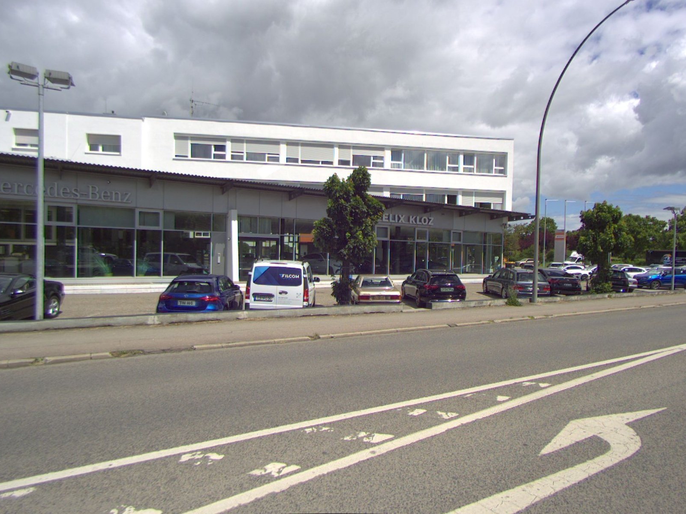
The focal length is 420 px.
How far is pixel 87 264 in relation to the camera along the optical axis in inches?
747

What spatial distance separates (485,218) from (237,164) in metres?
19.4

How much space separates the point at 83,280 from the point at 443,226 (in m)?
23.1

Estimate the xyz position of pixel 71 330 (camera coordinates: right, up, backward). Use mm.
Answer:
(-4960, -1286, -7623)

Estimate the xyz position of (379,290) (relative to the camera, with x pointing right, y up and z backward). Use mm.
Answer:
(1307, -1166, -15251)

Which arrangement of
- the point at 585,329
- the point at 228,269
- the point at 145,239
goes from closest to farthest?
the point at 585,329, the point at 228,269, the point at 145,239

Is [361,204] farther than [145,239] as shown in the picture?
No

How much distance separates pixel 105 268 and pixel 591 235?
2535 centimetres

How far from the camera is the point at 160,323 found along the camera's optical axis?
28.2ft

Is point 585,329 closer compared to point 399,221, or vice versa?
point 585,329

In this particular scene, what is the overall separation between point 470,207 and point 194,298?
23.9 m

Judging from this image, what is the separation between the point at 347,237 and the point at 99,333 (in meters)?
8.52

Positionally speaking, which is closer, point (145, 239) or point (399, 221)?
point (399, 221)

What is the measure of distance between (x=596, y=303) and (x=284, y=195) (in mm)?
15848

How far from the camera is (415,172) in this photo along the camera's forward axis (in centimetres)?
3290

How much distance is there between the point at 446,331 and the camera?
30.2 ft

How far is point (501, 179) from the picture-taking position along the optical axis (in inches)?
1338

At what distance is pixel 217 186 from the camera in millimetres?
21800

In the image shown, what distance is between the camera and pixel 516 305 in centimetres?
1417

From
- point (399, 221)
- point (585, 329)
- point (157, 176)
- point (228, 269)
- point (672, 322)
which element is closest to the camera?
point (585, 329)

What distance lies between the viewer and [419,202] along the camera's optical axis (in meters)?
29.2

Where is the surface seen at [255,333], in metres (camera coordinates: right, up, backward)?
(-1.66, -1.39, -7.94)

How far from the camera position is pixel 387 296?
50.8ft
